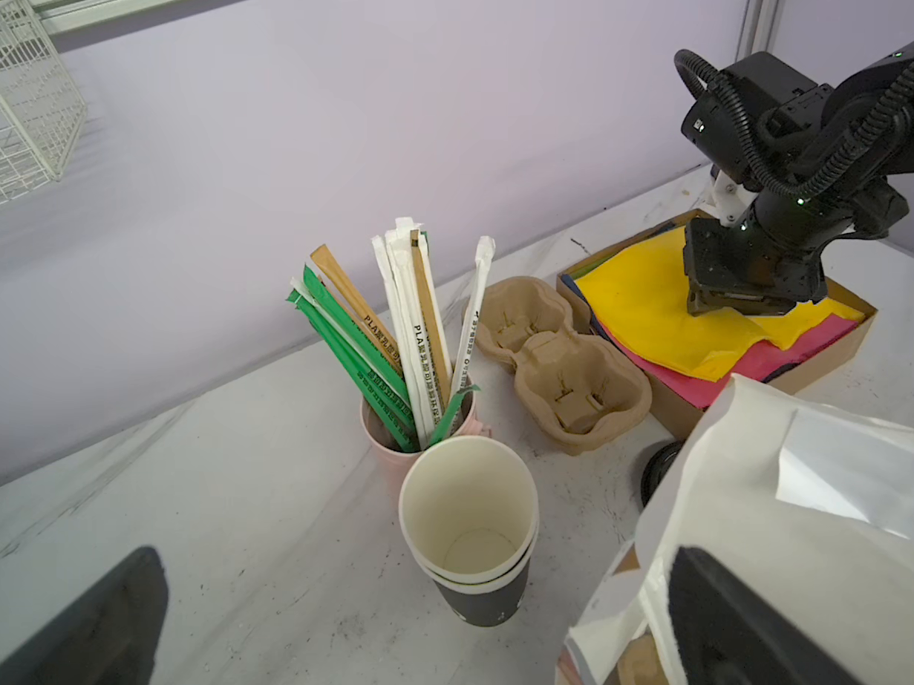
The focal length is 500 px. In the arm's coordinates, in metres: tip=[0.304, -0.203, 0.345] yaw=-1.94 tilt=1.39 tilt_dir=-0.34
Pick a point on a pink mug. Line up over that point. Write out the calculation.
Pink mug: pixel (389, 459)
Where the gripper would land: below the picture
Offset right in the picture ≈ -0.062 m
Offset up in the picture ≈ 0.181 m
Picture right, in the arm's axes = (cos(yaw), sin(yaw)) = (cos(-1.94), sin(-1.94)) = (-0.361, -0.933)
Picture up, in the arm's axes = (-sin(yaw), cos(yaw)) = (0.933, -0.361)
Move = offset right × picture right + offset up × picture up = -0.062 × (-0.361, -0.933) + 0.181 × (0.933, -0.361) = (0.191, -0.007) m
Target = tip + move = (0.304, -0.203) + (0.191, -0.007) = (0.495, -0.210) m
Length of the move = √(0.191² + (-0.007)²) = 0.191 m
Lined up to begin with (within 0.02 m)? 0.191 ≥ 0.02, so no
